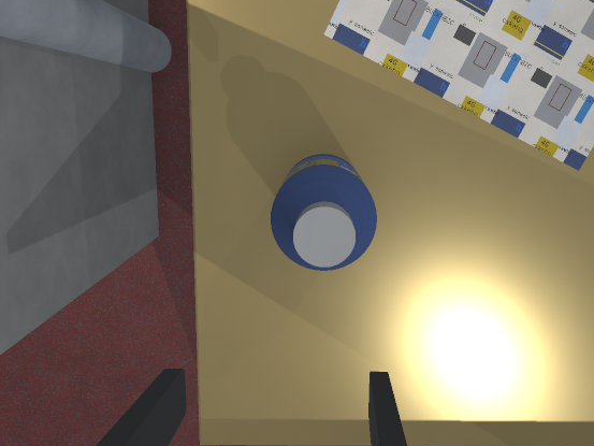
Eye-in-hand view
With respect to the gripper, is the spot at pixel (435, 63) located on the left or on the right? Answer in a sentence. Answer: With respect to the fingers, the spot at pixel (435, 63) is located on the right.
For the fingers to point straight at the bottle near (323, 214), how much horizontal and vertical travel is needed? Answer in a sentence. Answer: The lateral and vertical move bringing the gripper in line with the bottle near (323, 214) is 13 mm right and 48 mm up.
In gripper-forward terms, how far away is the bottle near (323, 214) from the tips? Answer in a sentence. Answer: Projected onto the approach axis, the distance from the fingertips to the bottle near (323, 214) comes to 72 mm.
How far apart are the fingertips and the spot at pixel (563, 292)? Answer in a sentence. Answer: The spot at pixel (563, 292) is located 285 mm from the end effector's fingertips.
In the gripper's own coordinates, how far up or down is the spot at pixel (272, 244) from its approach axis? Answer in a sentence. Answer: In the tool frame, the spot at pixel (272, 244)'s up/down displacement from the approach line is 5 mm up.
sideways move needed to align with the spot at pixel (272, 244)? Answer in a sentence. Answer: The horizontal offset in the image from the tool tip to the spot at pixel (272, 244) is 31 mm left.
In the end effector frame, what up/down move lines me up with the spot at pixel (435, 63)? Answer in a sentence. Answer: The gripper-frame vertical offset from the gripper line to the spot at pixel (435, 63) comes out to 134 mm up.
